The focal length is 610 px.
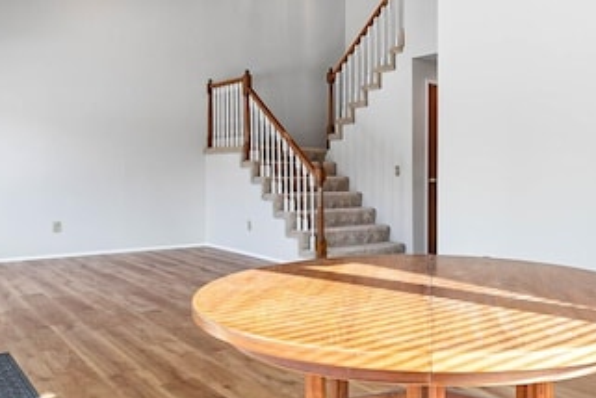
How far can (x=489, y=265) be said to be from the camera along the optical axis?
1850 millimetres

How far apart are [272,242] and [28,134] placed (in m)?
2.85

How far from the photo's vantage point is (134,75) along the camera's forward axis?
7.61 metres

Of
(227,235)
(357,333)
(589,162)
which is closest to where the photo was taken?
(357,333)

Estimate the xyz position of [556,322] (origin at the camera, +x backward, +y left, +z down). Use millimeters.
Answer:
(-1110, -490, 235)

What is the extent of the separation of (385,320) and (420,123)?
5097mm

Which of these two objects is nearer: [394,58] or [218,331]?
[218,331]

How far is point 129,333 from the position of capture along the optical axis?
391cm

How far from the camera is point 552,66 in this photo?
11.5 feet

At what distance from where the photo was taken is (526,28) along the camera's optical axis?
12.0 ft

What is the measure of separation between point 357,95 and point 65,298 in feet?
12.4

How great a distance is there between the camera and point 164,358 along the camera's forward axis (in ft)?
11.1

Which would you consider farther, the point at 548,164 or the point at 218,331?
the point at 548,164

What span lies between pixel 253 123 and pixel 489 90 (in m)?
3.57

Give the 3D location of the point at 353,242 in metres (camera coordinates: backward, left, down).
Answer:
(-6.07, -0.57, 0.43)

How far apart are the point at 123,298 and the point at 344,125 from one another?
10.8 feet

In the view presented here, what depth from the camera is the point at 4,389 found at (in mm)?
3008

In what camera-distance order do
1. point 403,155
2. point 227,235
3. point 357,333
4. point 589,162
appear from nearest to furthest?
point 357,333 → point 589,162 → point 403,155 → point 227,235

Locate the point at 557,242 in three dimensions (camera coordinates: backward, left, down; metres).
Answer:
(-3.51, -1.56, 0.26)

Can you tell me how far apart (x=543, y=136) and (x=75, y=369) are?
286 cm

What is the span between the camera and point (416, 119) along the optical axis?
6001mm

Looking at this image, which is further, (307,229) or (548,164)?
(307,229)

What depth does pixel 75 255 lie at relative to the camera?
7.31 meters
